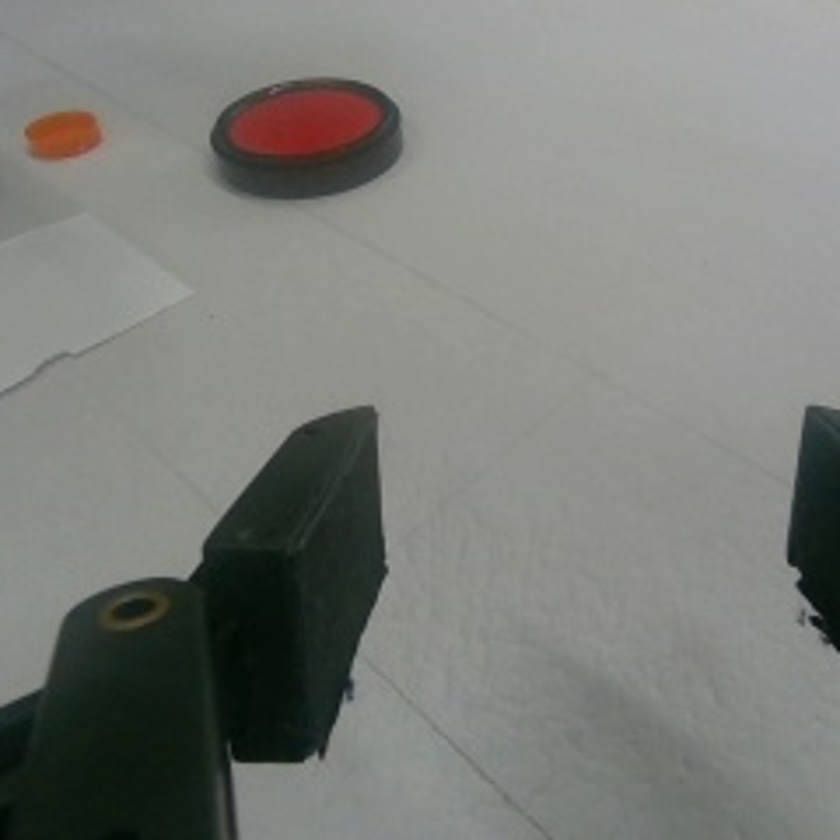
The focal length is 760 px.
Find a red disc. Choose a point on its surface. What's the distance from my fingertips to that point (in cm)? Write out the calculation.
Where the fingertips would meet: at (580, 463), depth ≈ 11.2 cm
Red disc: at (302, 124), depth ≈ 27.8 cm
Forward = object depth − fingertip depth = 27.8 − 11.2 = 16.6 cm
Right of the fingertips ≈ -8.9 cm
Down from the fingertips ≈ -11.5 cm
Straight-line distance = √(forward² + right² + down²) = √(16.6² + (-8.9)² + (-11.5)²) = 22.1 cm
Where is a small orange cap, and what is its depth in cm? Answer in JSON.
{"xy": [64, 134], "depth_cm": 28.9}
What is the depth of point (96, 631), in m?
0.062
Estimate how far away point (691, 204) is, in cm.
25.5
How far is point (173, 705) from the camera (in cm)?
5.5
